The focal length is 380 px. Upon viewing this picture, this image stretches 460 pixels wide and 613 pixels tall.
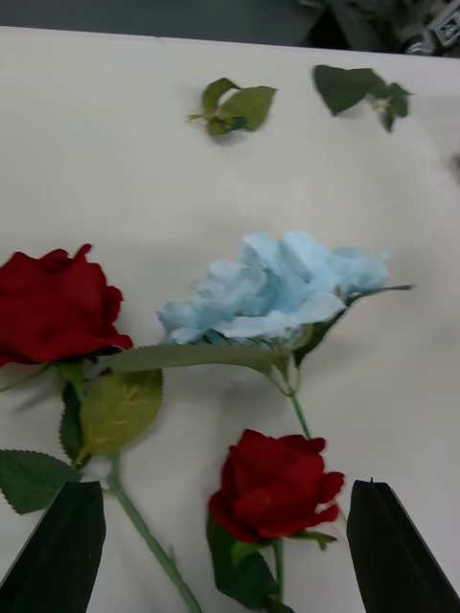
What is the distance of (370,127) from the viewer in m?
0.549

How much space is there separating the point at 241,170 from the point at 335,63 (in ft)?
1.049

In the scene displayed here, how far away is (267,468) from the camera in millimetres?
235

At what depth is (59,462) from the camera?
0.193 m

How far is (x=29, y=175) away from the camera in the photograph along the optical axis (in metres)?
0.275

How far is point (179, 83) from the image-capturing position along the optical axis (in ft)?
1.249

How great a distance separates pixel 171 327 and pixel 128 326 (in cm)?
5.4

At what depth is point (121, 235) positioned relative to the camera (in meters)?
0.296

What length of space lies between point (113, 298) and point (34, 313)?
0.042m

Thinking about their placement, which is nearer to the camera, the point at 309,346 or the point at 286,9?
the point at 309,346

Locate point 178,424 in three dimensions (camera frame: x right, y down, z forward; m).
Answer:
(-0.036, 0.085, 0.271)

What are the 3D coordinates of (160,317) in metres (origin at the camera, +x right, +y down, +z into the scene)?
(-0.043, 0.007, 0.240)

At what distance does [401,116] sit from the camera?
0.612 metres

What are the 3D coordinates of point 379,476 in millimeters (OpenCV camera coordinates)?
(140, 158, 347)

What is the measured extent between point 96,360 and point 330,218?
0.315 metres

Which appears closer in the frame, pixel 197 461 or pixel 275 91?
pixel 197 461

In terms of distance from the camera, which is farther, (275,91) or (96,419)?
(275,91)

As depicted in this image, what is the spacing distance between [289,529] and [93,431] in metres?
0.132

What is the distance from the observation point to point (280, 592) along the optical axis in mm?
239

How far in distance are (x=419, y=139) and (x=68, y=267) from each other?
0.637 meters

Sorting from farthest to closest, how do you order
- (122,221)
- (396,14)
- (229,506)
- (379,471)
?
(396,14), (379,471), (122,221), (229,506)

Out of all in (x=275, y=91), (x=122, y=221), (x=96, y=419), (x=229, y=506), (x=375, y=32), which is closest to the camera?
(x=96, y=419)

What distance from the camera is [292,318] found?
20.3 centimetres
